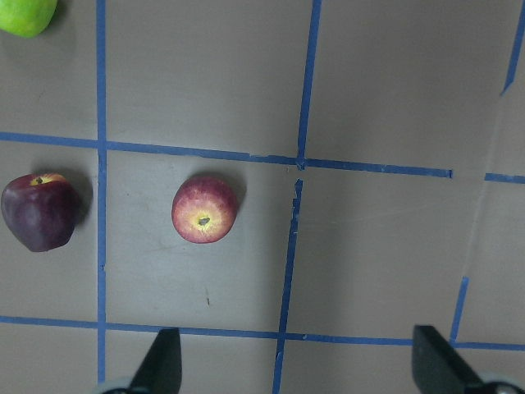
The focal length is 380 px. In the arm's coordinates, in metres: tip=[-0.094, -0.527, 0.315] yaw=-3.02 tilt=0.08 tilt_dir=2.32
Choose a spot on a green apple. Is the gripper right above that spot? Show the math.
Green apple: pixel (25, 18)
Spot straight below the gripper: (263, 198)
Offset right in the image ≈ -0.232 m
Offset up in the image ≈ 0.198 m
Image right, in the arm's axes = (cos(yaw), sin(yaw)) = (cos(-3.02), sin(-3.02)) = (-0.993, -0.121)
Image up, in the arm's axes = (-sin(yaw), cos(yaw)) = (0.121, -0.993)
Move = offset right × image right + offset up × image up = -0.232 × (-0.993, -0.121) + 0.198 × (0.121, -0.993) = (0.254, -0.169) m
New position = tip + move = (-0.094, -0.527) + (0.254, -0.169) = (0.160, -0.696) m
Length of the move = √(0.254² + (-0.169)²) = 0.305 m
Lined up (within 0.02 m)? 0.305 ≥ 0.02, so no
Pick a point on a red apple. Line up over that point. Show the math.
Red apple: pixel (41, 204)
Spot straight below the gripper: (263, 198)
Offset right in the image ≈ -0.239 m
Offset up in the image ≈ 0.011 m
Image right, in the arm's axes = (cos(yaw), sin(yaw)) = (cos(-3.02), sin(-3.02)) = (-0.993, -0.121)
Image up, in the arm's axes = (-sin(yaw), cos(yaw)) = (0.121, -0.993)
Move = offset right × image right + offset up × image up = -0.239 × (-0.993, -0.121) + 0.011 × (0.121, -0.993) = (0.239, 0.018) m
New position = tip + move = (-0.094, -0.527) + (0.239, 0.018) = (0.145, -0.509) m
Length of the move = √(0.239² + 0.018²) = 0.240 m
Lined up before moving (within 0.02 m)? 0.240 ≥ 0.02, so no
